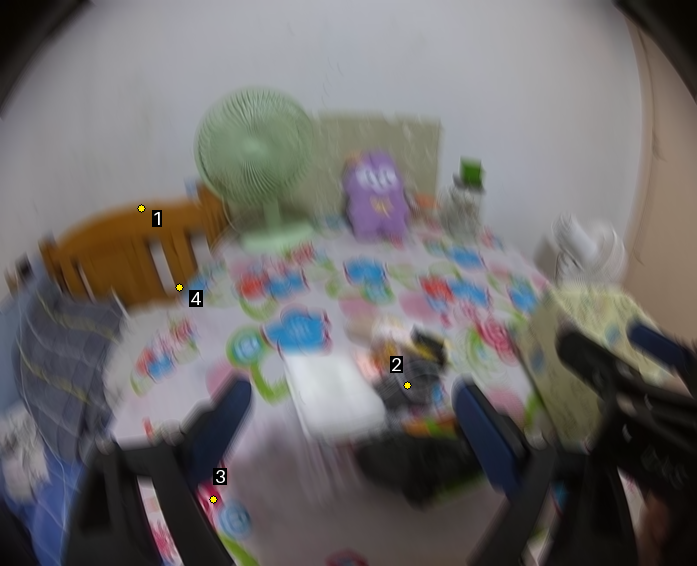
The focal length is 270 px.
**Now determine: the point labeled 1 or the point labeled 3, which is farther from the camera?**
The point labeled 1.

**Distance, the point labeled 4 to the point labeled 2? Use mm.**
780 millimeters.

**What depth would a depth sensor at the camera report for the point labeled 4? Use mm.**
713 millimeters.

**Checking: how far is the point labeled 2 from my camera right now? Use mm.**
208 millimeters.

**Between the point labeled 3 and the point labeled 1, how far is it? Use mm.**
757 millimeters.

